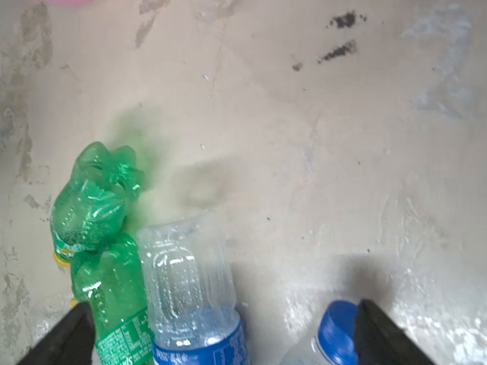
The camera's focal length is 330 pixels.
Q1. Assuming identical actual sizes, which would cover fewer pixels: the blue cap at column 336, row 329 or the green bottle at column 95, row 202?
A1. The green bottle.

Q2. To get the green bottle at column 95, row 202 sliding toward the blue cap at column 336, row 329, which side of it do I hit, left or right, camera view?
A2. Left.

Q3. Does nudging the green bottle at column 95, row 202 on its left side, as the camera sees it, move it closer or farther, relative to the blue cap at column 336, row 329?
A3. Closer.

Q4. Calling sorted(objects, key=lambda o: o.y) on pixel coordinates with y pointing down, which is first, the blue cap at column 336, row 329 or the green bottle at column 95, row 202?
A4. The green bottle.

